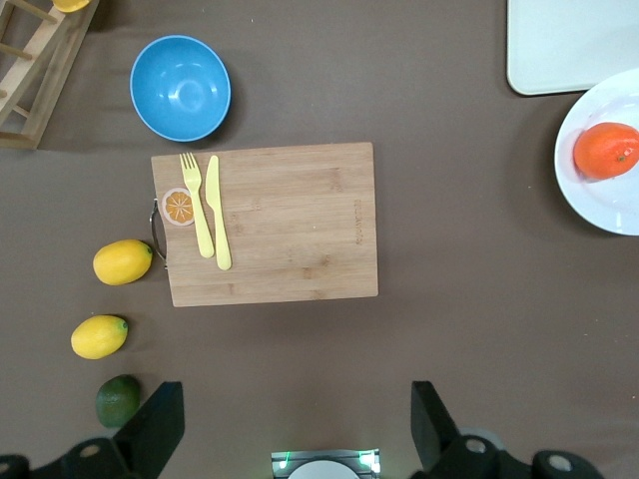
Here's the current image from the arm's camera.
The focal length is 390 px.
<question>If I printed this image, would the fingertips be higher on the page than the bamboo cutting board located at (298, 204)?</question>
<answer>No</answer>
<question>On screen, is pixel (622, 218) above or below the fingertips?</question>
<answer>Above</answer>
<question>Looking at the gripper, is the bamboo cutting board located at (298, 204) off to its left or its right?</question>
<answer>Left</answer>
